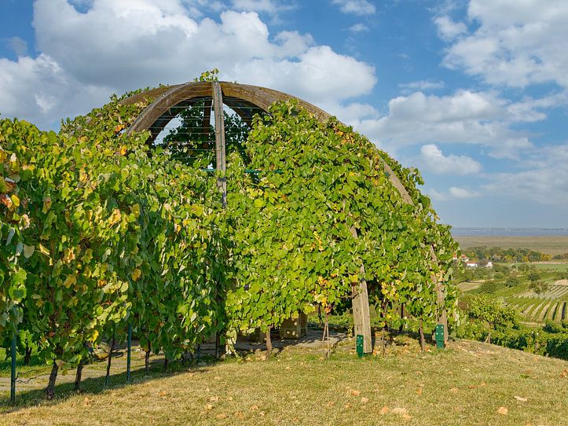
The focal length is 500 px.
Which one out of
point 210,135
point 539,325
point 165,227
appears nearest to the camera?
point 165,227

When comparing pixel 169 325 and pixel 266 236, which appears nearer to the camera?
pixel 169 325

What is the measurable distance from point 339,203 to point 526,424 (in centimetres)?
591

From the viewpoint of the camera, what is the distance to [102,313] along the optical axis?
7051 millimetres

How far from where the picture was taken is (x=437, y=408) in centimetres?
693

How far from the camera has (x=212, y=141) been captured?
15062 mm

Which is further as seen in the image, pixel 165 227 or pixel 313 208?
pixel 313 208

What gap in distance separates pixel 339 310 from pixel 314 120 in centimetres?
526

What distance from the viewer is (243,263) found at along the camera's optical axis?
422 inches

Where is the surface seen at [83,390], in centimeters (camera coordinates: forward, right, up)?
(749, -298, -263)

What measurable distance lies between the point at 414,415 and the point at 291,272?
4678 millimetres

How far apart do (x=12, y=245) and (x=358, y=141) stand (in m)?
8.25

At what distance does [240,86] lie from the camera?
13328 mm

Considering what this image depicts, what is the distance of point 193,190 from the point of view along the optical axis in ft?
35.1

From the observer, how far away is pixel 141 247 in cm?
800

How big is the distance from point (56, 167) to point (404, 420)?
18.4 ft

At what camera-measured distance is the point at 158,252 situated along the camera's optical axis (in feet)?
27.7

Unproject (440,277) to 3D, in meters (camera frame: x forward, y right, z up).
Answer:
(11.84, 3.67, -1.52)

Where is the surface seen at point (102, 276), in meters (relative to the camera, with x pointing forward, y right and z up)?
(6.98, -2.51, -0.88)

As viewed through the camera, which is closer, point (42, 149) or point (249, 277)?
point (42, 149)

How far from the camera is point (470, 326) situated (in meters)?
41.2

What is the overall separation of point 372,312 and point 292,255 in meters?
19.6

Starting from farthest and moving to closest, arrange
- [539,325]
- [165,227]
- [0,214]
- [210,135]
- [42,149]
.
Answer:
[539,325]
[210,135]
[165,227]
[42,149]
[0,214]
